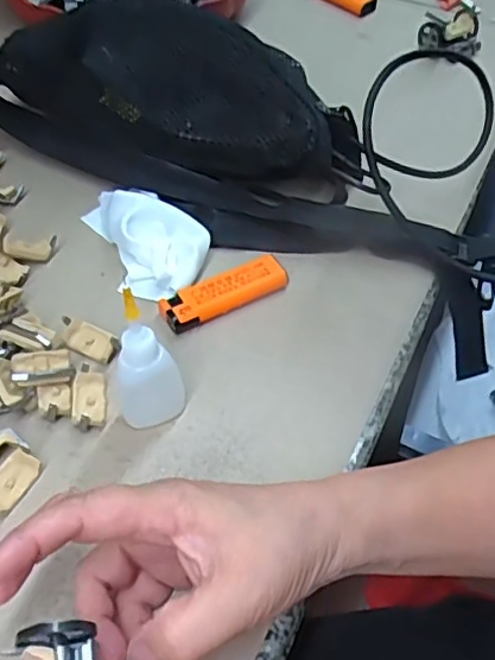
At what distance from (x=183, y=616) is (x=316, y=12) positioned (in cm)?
60.8

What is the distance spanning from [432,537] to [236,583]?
0.326 ft

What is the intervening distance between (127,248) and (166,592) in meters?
0.222

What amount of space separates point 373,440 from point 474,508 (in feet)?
0.247

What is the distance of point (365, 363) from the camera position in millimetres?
390

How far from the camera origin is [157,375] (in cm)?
32.6

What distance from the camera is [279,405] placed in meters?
0.370

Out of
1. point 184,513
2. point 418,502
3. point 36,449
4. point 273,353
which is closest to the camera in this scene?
point 184,513

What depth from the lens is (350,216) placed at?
43.2 cm

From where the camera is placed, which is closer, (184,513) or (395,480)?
(184,513)

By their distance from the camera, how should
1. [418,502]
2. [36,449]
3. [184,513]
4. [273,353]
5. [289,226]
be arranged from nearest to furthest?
[184,513] < [418,502] < [36,449] < [273,353] < [289,226]

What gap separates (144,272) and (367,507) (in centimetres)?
21.7

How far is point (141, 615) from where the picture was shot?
286mm

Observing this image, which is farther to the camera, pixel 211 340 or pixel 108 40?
pixel 108 40

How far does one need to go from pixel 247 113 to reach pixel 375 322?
0.528 feet

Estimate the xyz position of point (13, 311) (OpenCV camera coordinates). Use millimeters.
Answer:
(-139, -11, 392)

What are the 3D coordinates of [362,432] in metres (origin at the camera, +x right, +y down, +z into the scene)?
(0.063, 0.056, 0.360)

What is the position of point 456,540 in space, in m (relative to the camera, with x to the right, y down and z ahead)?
(0.093, 0.094, 0.293)

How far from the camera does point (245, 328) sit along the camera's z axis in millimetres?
402

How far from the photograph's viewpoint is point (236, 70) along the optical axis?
17.33 inches

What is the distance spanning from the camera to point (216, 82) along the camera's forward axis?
439 millimetres

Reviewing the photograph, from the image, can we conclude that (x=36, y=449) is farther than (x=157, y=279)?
No

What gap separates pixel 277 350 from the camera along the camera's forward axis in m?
0.395
